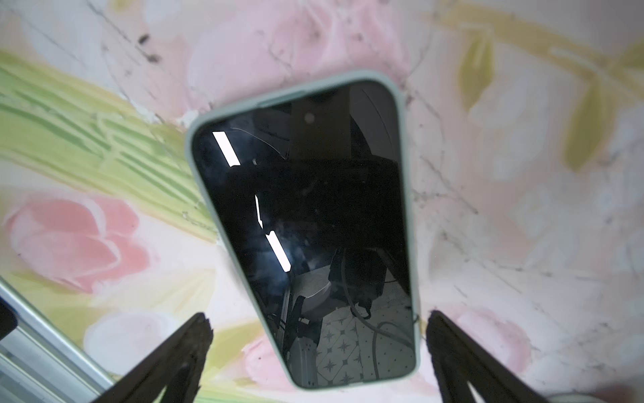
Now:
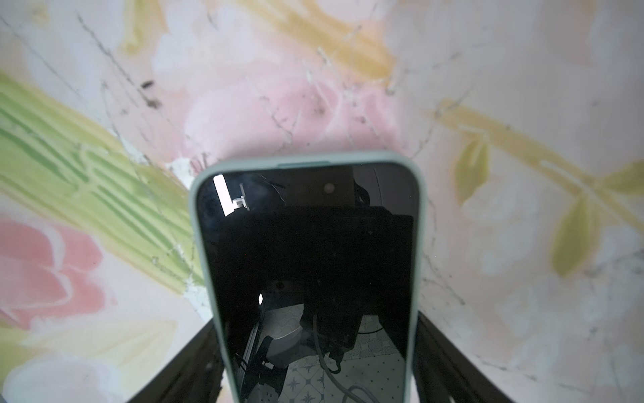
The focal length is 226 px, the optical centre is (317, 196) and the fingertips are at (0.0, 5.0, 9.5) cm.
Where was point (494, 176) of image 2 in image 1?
[500, 75]
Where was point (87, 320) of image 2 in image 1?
[138, 278]
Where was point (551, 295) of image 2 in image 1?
[564, 191]
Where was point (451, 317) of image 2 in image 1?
[466, 228]
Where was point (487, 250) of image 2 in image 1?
[498, 155]
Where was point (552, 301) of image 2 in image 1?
[566, 197]
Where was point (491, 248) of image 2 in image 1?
[501, 152]
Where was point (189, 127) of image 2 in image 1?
[191, 77]
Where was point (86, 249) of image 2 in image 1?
[123, 214]
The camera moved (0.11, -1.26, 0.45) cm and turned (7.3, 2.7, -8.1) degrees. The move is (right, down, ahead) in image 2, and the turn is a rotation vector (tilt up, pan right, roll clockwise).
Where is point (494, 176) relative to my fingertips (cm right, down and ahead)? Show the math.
Match in image 1: (500, 75)
Lens distortion: small, but non-square pixels can throw off triangulation
Estimated depth ≈ 7.5 cm
Right of the camera = (x − centre x) × depth / focal length = (494 − 317) × 7.5 / 226 = 5.9 cm
Down from the camera = (y − centre y) × depth / focal length = (176 − 196) × 7.5 / 226 = -0.7 cm
From the fingertips = (right, down, depth) − fingertips = (5.9, -0.7, 7.5) − (0.0, 5.0, 9.5) = (5.9, -5.7, -2.0) cm
Would the fingertips close on that exact spot? no
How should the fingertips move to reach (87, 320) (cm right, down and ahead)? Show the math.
Match in image 1: (138, 278)
Lens distortion: small
Without the rotation = (138, 278) rotated by (-7.3, -2.7, 8.1) degrees = (97, 287)
Shift in y = 287 − 320 = -33 px
Pixels from centre = 287 − 196 = 91 px
Depth = (focal length × move down − pixels from centre × move ahead) / shift = (226 × (-1.26) − 91 × 0.45) / (-33) = (-284.76 − 40.95) / (-33) = -325.71 / (-33) = 9.9 cm
Right of the camera ≈ -10.1 cm
Down from the camera ≈ 5.1 cm
From the fingertips = (right, down, depth) − fingertips = (-10.1, 5.1, 9.9) − (0.0, 5.0, 9.5) = (-10.1, 0.1, 0.4) cm
Would the fingertips close on that exact spot? no
